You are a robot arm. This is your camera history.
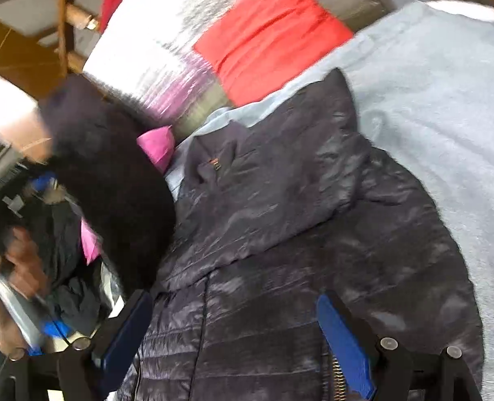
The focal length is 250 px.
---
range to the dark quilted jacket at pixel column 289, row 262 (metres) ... 0.231
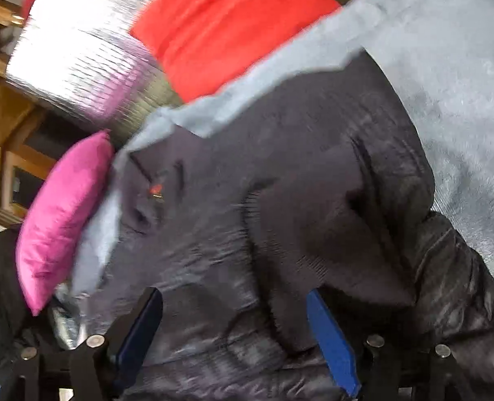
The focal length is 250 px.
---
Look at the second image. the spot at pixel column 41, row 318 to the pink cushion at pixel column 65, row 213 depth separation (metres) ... 0.113
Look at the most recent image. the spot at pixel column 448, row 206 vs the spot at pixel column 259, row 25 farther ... spot at pixel column 259, row 25
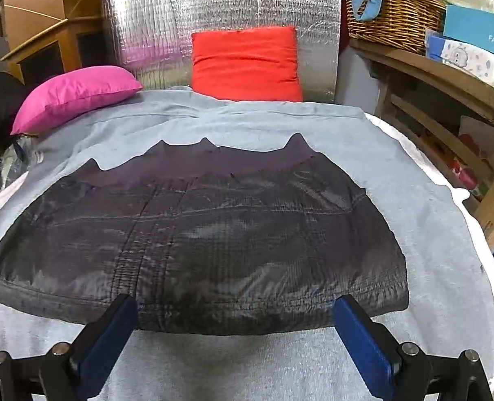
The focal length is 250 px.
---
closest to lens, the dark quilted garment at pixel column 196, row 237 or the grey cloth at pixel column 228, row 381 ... grey cloth
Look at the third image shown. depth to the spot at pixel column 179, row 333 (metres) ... 0.209
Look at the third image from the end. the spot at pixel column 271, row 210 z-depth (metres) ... 0.281
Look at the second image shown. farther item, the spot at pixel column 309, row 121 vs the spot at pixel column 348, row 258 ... spot at pixel column 309, row 121
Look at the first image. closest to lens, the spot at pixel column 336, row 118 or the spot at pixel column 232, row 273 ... spot at pixel column 336, row 118
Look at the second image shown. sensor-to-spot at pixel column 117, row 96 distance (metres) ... 0.685
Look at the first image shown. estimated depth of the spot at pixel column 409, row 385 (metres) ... 0.046
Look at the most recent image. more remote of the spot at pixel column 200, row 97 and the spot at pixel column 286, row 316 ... spot at pixel column 200, row 97
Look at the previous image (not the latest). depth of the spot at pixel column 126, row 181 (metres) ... 0.362
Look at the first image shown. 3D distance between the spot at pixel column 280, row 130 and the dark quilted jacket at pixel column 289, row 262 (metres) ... 0.209
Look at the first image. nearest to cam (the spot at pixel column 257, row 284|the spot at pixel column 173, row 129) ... spot at pixel column 257, row 284
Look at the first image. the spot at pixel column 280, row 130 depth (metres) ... 0.362
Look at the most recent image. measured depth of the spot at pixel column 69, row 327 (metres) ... 0.212
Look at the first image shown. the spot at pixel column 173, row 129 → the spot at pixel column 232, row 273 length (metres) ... 0.877
